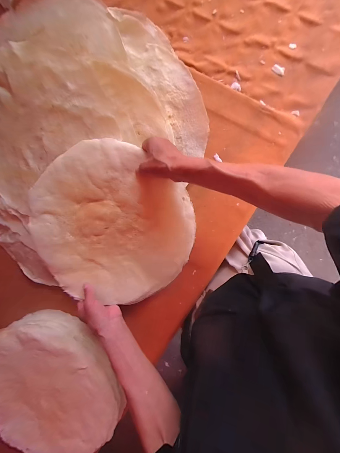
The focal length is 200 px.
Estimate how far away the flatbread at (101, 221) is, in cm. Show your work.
Endpoints: (28, 223), (195, 223)
Real span: about 37.2 cm
Span in the image = 195 - 28 = 167 px
Distance from the camera = focal length * real span / span in the image = 200 * 37.2 / 167 = 44.6 cm
